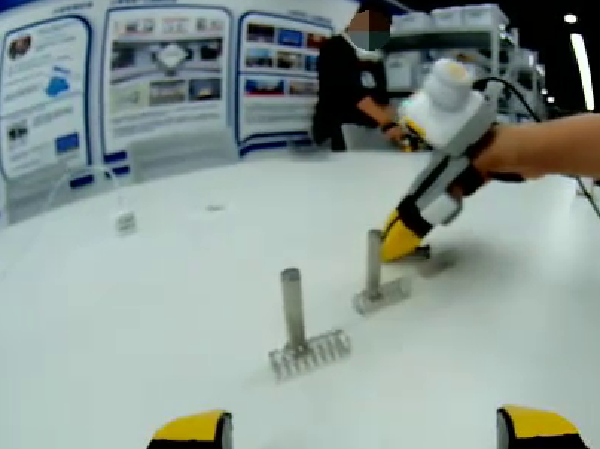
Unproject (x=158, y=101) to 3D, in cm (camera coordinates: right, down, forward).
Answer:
(-96.0, -82.4, 184.4)

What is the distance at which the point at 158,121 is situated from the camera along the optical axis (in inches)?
73.98

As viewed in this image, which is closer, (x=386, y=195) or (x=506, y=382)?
(x=506, y=382)

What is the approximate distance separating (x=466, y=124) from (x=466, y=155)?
29 mm

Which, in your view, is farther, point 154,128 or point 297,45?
point 297,45

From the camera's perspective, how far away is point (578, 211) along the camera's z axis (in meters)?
0.56

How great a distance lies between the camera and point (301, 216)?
1.595 feet

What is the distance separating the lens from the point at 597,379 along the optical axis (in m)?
0.12

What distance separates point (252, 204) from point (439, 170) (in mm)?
359

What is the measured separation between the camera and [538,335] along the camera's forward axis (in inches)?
7.16

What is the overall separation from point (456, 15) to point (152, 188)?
2450mm

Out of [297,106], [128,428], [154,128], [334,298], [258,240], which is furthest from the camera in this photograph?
[297,106]

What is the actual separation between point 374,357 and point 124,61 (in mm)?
2206

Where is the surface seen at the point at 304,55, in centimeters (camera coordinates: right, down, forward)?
(-2.2, -140.5, 236.7)

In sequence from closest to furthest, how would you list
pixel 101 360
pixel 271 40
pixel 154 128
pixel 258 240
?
pixel 101 360 → pixel 258 240 → pixel 154 128 → pixel 271 40

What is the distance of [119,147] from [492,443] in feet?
7.16

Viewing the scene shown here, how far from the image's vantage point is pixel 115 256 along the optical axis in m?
0.37

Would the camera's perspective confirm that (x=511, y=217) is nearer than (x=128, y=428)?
No

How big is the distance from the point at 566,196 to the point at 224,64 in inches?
85.54

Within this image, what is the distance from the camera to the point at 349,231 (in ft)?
1.36

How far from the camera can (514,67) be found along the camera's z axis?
2.17 m

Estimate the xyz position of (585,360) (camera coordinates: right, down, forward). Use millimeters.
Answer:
(205, 95, 143)

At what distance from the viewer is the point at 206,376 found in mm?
177
